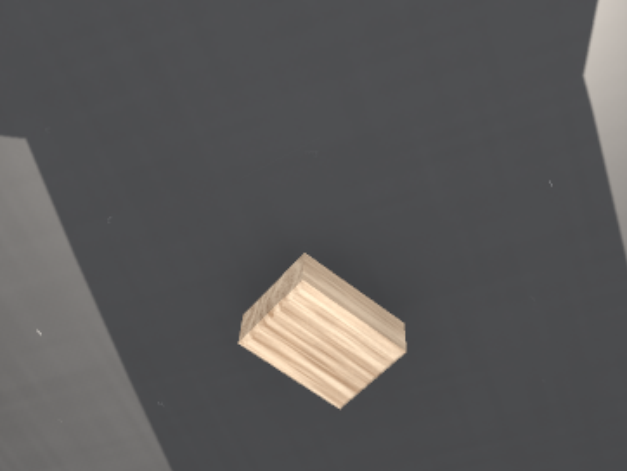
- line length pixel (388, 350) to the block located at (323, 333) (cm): 2.0
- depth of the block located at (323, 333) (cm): 25.3
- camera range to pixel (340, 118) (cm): 23.7
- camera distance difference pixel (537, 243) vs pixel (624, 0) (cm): 3.6
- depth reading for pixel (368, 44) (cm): 22.6
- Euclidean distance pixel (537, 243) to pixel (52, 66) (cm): 14.1
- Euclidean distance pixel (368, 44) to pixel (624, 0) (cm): 6.2
